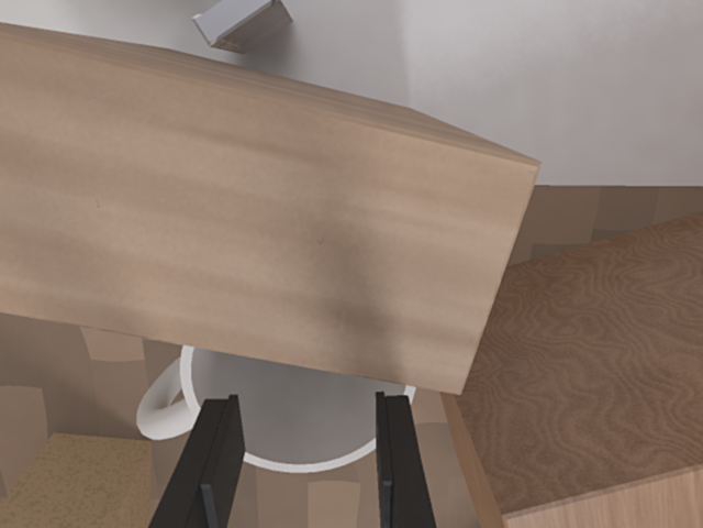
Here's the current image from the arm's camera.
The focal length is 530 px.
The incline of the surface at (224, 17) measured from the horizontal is 0°.
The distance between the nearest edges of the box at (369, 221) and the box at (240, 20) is 0.4 cm.
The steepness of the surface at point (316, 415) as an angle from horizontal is 89°.
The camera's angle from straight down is 20°.
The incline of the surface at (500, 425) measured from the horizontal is 90°.
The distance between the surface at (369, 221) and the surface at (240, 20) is 8.4 cm.
